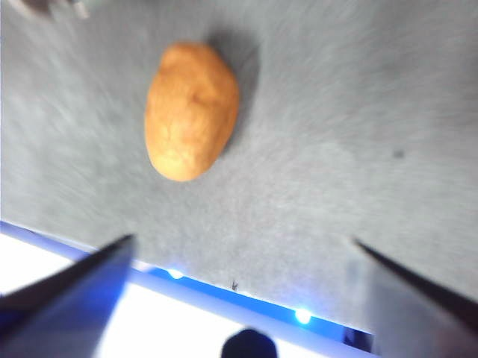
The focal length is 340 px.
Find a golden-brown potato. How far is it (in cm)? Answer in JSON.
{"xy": [192, 110], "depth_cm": 21.2}
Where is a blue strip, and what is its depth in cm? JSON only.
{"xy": [227, 295], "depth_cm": 28.9}
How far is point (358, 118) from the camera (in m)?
0.219
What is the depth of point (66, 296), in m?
0.086
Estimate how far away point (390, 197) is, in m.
0.220
